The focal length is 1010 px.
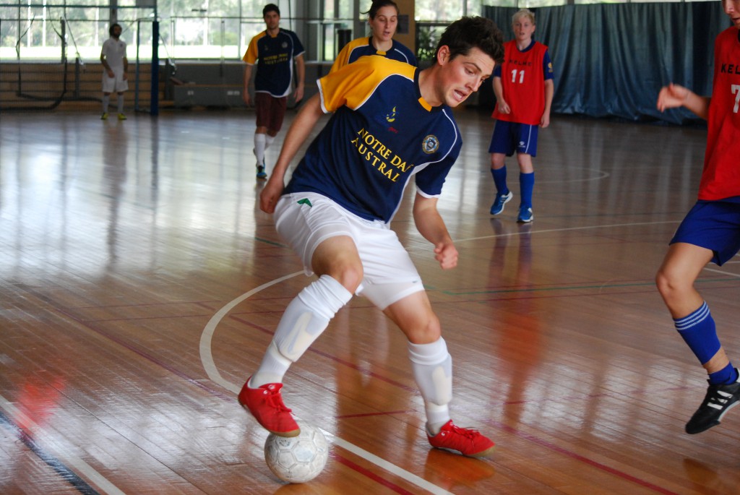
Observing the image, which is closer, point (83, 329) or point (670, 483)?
point (670, 483)

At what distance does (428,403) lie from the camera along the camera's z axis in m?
3.32

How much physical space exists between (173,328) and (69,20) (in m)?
19.0

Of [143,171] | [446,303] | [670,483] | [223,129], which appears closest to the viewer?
[670,483]

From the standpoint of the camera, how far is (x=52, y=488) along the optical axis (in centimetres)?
288

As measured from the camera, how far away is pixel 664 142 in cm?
1739

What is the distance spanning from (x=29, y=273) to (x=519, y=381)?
315 centimetres

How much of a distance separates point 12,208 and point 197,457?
575 centimetres

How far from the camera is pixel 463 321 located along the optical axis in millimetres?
5129

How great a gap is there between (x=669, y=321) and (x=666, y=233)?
299 centimetres

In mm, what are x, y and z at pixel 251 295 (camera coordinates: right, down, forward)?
(-653, 262, 5543)

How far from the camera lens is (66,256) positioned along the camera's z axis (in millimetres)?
6449

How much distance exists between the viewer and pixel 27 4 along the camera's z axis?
21547 mm

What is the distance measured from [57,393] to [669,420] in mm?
2280

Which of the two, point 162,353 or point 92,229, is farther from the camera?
point 92,229

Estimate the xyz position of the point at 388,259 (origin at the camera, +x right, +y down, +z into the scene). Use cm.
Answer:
(6, 4, 318)

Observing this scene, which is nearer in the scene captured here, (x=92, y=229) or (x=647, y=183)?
(x=92, y=229)

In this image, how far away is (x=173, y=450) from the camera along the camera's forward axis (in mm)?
3229

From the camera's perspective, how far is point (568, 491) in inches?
120

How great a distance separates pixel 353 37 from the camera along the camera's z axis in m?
24.8

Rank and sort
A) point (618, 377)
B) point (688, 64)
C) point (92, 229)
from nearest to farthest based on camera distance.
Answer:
point (618, 377) < point (92, 229) < point (688, 64)

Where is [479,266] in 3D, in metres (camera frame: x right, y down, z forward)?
(0.71, 0.12, 6.59)

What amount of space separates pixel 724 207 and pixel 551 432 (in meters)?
0.99
